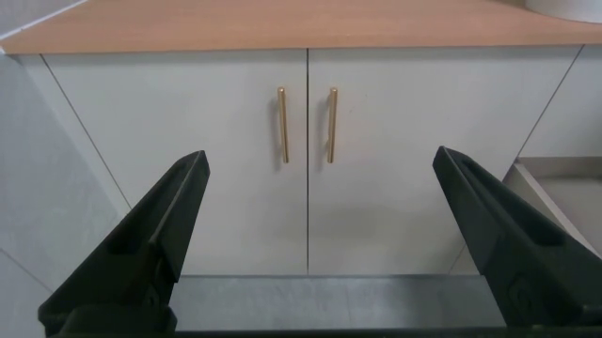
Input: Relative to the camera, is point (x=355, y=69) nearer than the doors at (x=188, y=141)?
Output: yes
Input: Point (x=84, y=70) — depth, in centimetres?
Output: 46.4
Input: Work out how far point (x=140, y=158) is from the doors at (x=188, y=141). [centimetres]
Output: 10.8
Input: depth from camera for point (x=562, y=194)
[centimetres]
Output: 69.7
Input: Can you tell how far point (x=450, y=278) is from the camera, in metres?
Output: 1.025
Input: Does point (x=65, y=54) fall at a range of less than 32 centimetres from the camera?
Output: no
